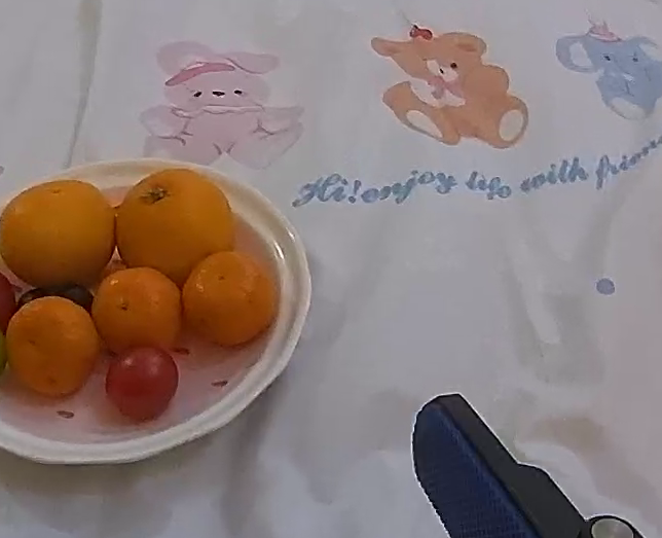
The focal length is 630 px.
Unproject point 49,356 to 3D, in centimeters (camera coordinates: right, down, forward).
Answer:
(-12.1, 4.0, 25.6)

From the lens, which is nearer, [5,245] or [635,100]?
[5,245]

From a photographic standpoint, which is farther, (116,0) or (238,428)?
(116,0)

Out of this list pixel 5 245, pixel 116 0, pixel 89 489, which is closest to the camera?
pixel 89 489

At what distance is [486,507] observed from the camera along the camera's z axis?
3.62 inches

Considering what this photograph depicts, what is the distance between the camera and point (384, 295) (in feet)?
1.026

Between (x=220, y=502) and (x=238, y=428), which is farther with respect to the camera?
(x=238, y=428)

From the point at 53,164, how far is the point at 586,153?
34.8cm

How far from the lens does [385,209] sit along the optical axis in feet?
1.160

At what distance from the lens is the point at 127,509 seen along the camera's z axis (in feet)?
0.784

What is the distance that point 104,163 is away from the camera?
0.354 meters

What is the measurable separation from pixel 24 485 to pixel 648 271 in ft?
1.070

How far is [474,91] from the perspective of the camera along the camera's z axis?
434mm

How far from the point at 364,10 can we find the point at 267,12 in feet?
0.270

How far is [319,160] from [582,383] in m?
0.200

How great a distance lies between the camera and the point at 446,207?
357mm

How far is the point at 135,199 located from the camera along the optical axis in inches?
11.95

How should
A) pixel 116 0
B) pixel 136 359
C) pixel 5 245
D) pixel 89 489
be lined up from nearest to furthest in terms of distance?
pixel 89 489 < pixel 136 359 < pixel 5 245 < pixel 116 0

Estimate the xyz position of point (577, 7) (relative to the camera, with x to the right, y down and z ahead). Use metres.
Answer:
(0.240, -0.227, 0.520)

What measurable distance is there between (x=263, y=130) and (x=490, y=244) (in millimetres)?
164

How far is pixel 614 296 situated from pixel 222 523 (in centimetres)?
22.0

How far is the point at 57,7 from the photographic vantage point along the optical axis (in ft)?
1.647

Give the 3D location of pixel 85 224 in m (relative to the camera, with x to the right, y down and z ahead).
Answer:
(-0.121, -0.022, 0.297)
